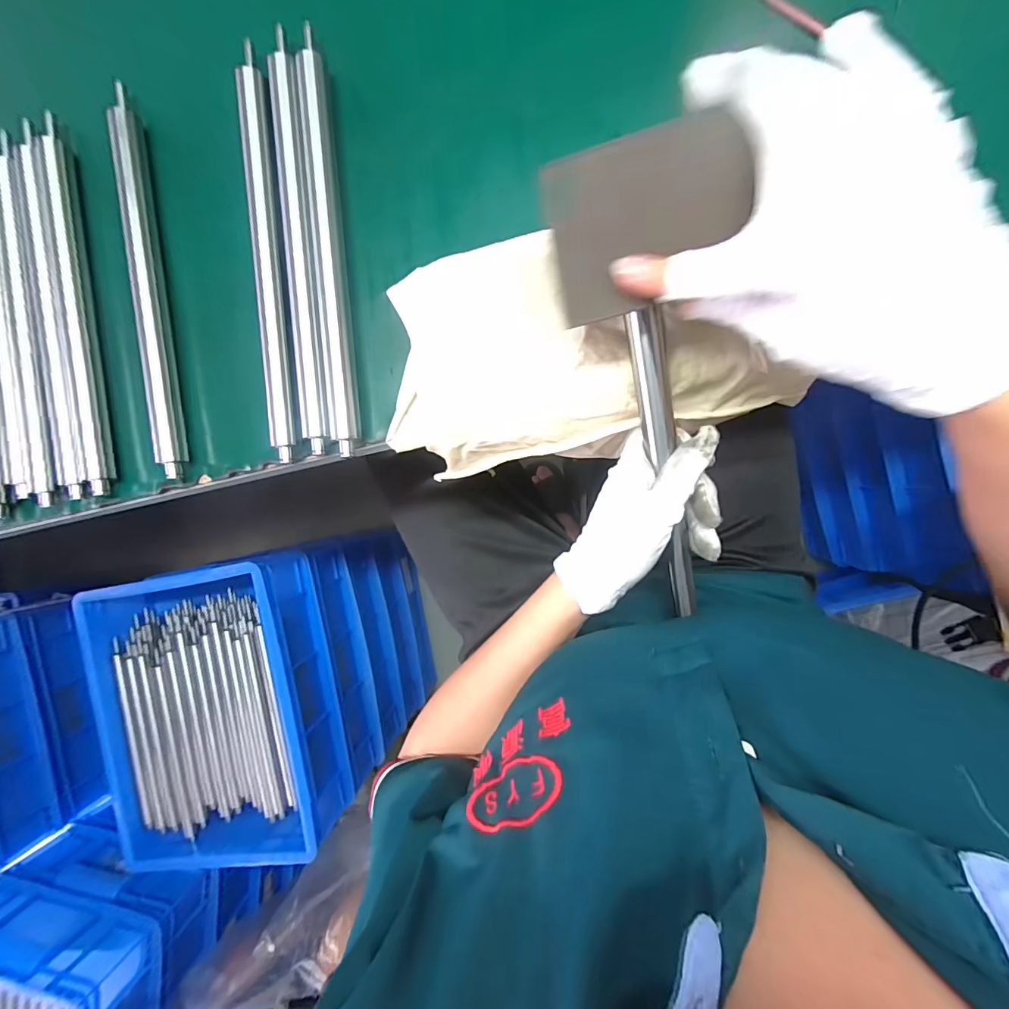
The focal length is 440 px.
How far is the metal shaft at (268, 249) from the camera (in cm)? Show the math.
Endpoints: (246, 38), (286, 462)
Actual span ≈ 27.7 cm
Span in pixels = √((286 − 246)² + (462 − 38)²) = 426 px
Depth = focal length × actual span ÷ span in pixels = 440 × 27.7 ÷ 426 = 28.6 cm
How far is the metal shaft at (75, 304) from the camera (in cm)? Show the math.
Endpoints: (51, 112), (104, 496)
Actual span ≈ 28.7 cm
Span in pixels = √((104 − 51)² + (496 − 112)²) = 388 px
Depth = focal length × actual span ÷ span in pixels = 440 × 28.7 ÷ 388 = 32.5 cm
